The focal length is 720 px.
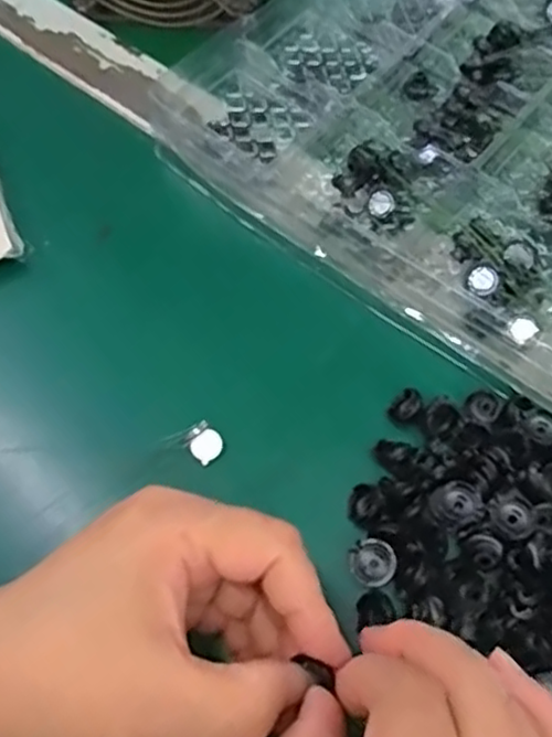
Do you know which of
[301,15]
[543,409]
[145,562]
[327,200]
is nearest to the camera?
[145,562]

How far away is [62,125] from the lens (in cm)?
38.9

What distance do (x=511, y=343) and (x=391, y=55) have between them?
0.587ft

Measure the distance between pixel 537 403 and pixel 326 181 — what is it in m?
0.138

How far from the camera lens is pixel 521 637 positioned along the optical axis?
25.3 cm

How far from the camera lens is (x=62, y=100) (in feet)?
1.304

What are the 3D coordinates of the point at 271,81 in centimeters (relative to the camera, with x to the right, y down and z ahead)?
(-0.2, -15.0, 36.6)

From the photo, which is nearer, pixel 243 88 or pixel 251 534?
pixel 251 534

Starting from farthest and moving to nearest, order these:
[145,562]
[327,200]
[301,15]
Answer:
[301,15], [327,200], [145,562]

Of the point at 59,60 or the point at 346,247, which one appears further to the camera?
the point at 59,60

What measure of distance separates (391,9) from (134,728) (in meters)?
0.378

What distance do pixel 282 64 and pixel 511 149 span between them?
0.419 feet

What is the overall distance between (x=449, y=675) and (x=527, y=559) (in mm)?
92

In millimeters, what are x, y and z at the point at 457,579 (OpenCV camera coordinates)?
(67, 77, 266)

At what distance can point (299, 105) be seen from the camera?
0.360 metres

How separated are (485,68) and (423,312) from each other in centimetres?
14.1

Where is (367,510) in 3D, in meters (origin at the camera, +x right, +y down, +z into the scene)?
(0.035, 0.054, 0.278)

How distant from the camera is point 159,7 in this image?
421 mm

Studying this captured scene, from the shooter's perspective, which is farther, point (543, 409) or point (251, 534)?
point (543, 409)

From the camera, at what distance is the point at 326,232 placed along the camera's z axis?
33.9 cm

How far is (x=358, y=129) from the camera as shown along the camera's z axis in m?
0.349

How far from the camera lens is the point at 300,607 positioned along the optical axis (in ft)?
0.700

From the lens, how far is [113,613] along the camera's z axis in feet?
0.645
